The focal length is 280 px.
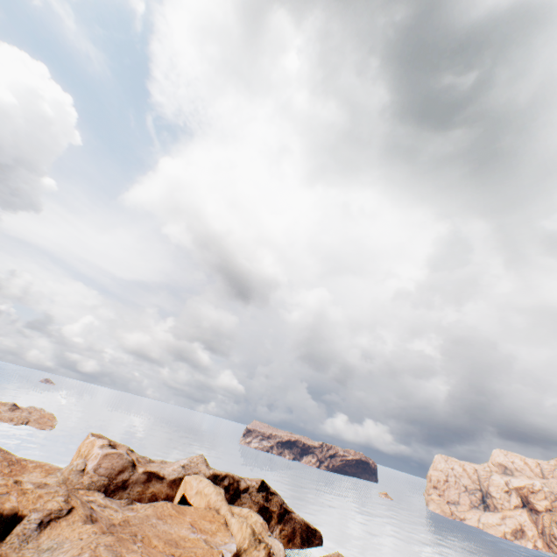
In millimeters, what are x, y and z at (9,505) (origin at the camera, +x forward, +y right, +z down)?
(22117, -21450, 18336)

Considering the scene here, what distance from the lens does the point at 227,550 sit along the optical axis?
29143 mm

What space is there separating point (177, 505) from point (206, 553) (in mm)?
13045

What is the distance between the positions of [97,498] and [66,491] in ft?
28.7

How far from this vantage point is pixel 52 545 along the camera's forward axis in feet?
68.3

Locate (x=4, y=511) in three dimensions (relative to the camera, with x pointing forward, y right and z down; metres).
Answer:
(21.41, -21.11, 18.23)

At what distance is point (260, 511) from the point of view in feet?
181

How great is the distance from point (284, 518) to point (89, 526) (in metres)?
49.4

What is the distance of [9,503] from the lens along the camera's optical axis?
2238cm

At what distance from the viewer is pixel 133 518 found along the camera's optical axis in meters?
30.7

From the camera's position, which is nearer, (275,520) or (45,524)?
(45,524)

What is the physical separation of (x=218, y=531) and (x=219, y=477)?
74.9 ft

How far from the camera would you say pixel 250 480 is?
58882 mm

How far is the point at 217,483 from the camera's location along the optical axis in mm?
52949

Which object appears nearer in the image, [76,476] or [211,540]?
[211,540]

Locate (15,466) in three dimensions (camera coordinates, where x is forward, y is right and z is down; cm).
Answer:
(4022, -3805, 2759)

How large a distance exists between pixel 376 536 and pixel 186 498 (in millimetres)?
62933

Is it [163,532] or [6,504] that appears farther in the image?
[163,532]

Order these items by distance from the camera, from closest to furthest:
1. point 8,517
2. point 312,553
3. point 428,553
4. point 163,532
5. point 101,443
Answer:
point 8,517
point 163,532
point 101,443
point 312,553
point 428,553

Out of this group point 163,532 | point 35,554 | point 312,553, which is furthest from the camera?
point 312,553

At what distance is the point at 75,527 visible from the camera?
22650mm

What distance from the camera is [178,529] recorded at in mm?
31150

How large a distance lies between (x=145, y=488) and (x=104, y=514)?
18116 mm
